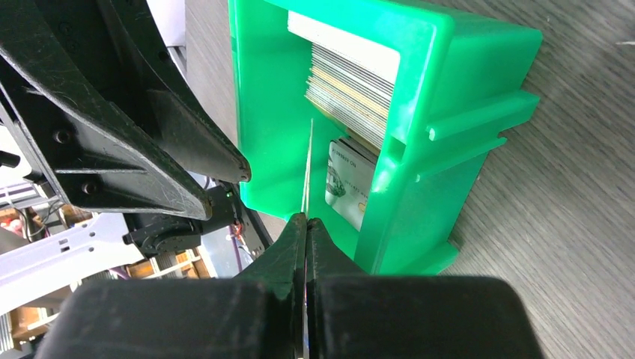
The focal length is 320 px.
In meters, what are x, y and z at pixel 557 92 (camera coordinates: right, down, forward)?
(0.092, -0.035, 0.121)

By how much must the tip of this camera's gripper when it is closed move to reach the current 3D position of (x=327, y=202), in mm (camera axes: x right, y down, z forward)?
(13, -4, 91)

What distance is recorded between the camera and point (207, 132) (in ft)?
0.558

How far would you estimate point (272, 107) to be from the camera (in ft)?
0.611

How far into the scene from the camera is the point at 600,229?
0.123 meters

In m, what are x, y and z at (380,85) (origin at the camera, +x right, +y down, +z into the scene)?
(0.028, -0.042, 0.138)

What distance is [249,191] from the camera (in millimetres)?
215

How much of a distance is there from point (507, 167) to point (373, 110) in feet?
0.217

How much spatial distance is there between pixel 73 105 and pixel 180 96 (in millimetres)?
49

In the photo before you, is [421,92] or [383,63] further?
[383,63]

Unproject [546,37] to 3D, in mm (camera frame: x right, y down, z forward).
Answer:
(86, -54, 119)

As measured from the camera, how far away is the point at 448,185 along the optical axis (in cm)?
13.4

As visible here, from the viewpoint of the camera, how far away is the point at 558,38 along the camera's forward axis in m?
0.116

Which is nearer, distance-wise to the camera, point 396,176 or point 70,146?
point 396,176

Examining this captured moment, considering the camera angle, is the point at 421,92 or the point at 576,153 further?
the point at 576,153

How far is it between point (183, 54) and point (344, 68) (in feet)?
1.617

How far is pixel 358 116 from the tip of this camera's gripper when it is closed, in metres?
0.056

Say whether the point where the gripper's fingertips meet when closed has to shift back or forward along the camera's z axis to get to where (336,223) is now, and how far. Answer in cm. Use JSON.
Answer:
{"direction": "forward", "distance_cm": 7.6}

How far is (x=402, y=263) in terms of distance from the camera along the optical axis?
0.151 meters

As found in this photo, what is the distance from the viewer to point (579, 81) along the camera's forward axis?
0.378 feet

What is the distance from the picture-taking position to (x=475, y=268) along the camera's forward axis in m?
0.176

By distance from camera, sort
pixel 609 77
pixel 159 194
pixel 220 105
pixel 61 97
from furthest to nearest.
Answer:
pixel 220 105 > pixel 159 194 > pixel 61 97 > pixel 609 77

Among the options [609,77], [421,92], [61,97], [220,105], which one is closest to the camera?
[421,92]

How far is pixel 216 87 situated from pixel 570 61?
394 mm

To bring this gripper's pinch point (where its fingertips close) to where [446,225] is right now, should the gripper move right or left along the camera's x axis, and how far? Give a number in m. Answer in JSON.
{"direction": "right", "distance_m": 0.071}

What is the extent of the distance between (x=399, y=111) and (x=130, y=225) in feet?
1.305

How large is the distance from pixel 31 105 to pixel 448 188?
18.6 cm
